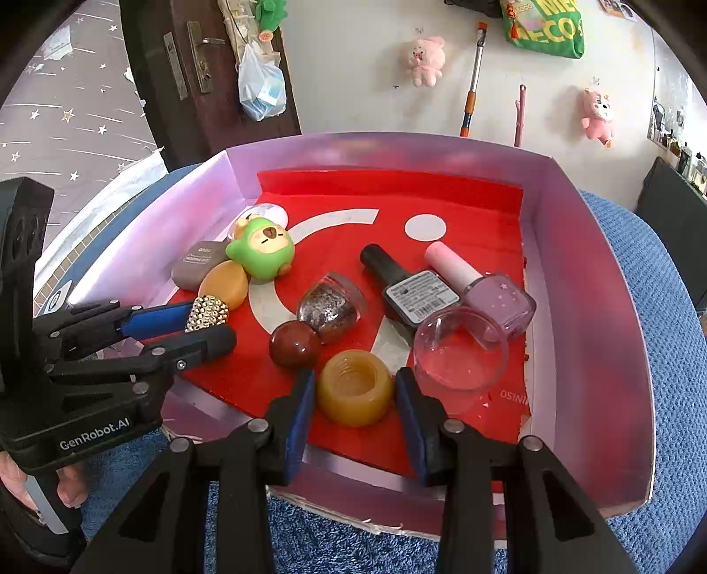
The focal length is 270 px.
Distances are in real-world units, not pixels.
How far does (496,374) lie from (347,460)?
0.082 meters

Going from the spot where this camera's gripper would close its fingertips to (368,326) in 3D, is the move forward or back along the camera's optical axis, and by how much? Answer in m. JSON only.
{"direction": "forward", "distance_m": 0.024}

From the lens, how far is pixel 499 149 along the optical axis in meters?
0.159

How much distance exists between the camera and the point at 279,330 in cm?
13.3

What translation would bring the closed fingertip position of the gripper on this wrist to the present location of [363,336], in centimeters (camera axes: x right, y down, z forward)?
(0.4, -2.0, 2.1)

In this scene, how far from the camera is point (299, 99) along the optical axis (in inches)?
42.34

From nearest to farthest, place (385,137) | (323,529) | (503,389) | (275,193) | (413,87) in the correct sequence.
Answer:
(323,529)
(503,389)
(385,137)
(275,193)
(413,87)

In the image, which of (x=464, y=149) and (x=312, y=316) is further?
(x=464, y=149)

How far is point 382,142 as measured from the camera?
0.191 metres

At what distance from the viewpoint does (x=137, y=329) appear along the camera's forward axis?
0.126 m

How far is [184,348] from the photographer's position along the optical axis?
0.110m

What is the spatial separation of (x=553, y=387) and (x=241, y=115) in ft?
3.351

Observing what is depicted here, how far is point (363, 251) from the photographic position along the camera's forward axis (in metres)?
0.175

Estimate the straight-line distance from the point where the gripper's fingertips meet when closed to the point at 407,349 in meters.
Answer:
0.033

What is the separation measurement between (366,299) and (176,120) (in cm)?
79.8

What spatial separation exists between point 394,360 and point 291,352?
0.173ft

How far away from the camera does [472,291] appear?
132 millimetres

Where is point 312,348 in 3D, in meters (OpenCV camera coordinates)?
(-0.020, 0.020, 0.129)

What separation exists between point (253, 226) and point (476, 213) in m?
0.172

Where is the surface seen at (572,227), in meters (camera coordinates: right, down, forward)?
(0.129, -0.047, 0.117)

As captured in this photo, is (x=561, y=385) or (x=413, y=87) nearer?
(x=561, y=385)

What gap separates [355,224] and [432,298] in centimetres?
11.2

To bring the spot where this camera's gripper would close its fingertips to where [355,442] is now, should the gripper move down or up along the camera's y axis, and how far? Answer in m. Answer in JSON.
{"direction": "down", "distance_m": 0.025}

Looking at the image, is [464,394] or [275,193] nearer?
[464,394]

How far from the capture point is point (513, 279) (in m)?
0.157

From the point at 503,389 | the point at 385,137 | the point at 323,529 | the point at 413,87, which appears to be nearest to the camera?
the point at 323,529

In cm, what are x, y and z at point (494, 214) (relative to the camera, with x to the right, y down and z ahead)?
(11.6, -7.7, 19.4)
